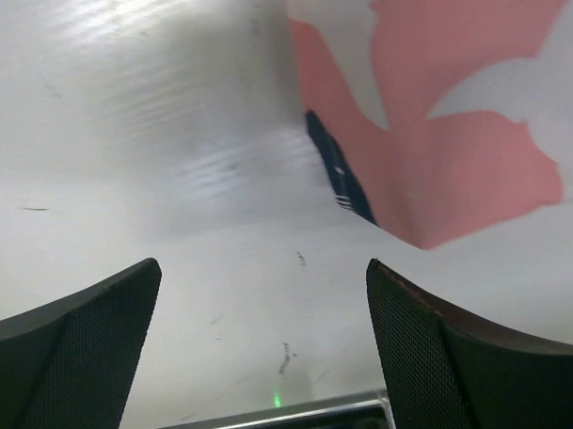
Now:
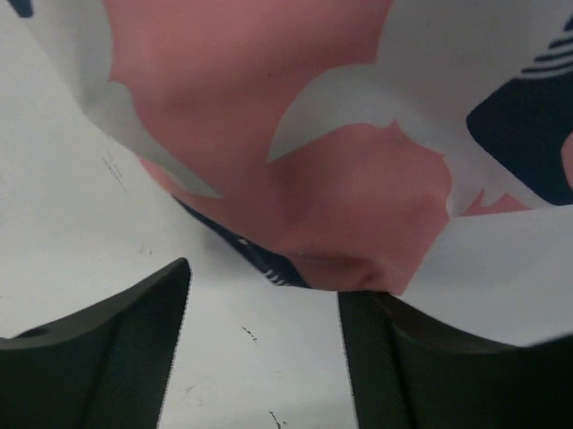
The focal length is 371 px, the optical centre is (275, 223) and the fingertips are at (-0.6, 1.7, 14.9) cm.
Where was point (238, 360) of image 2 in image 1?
[278, 287]
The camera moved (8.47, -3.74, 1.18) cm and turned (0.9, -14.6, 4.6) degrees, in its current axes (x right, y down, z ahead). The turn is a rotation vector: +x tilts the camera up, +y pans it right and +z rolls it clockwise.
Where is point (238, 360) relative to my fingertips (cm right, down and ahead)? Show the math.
In image 1: (278, 287)
Lens distortion: small
Corrected for the turn = (278, 287) rotated by (-0.9, 14.6, -4.6) degrees = (381, 291)
Shift in x = 381 - 238 = 143 px
Pixels from centre = 381 - 275 = 106 px
Depth = (focal length * move right - pixels from centre * move ahead) / shift = (371 * 8.47 - 106 * 1.18) / 143 = (3142.37 - 125.08) / 143 = 3017.29 / 143 = 21.1 cm
Right of the camera = (x - centre x) * depth / focal length = (238 - 275) * 21.1 / 371 = -2.1 cm
Down from the camera = (y - centre y) * depth / focal length = (360 - 223) * 21.1 / 371 = 7.8 cm
From the fingertips = (right, down, depth) - fingertips = (-2.1, 7.8, 21.1) - (-0.6, 1.7, 14.9) = (-1.5, 6.1, 6.2) cm
If I closed now, would that point be between the fingertips? no
